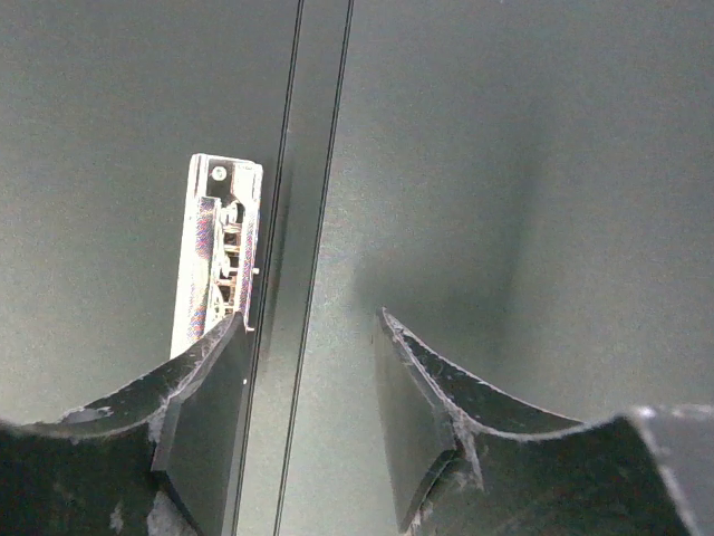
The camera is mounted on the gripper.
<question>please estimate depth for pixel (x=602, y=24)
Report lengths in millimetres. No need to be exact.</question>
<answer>173 mm</answer>
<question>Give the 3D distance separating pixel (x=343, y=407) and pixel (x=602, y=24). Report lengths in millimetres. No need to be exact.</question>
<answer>170 mm</answer>
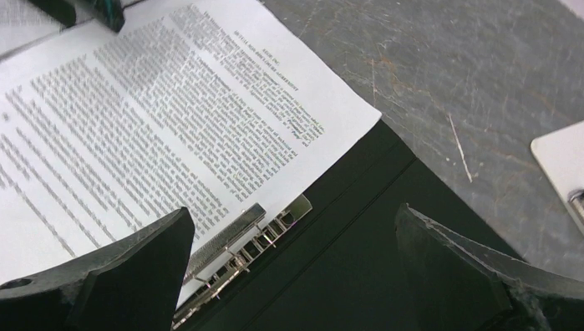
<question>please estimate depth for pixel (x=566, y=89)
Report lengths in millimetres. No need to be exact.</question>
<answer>393 mm</answer>
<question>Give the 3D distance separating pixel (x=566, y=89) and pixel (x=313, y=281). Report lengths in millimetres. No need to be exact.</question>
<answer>363 mm</answer>
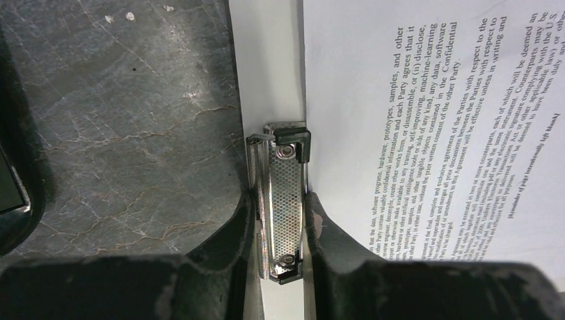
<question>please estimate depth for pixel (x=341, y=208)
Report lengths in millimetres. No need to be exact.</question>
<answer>161 mm</answer>
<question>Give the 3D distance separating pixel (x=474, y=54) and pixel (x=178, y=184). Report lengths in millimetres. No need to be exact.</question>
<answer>141 mm</answer>
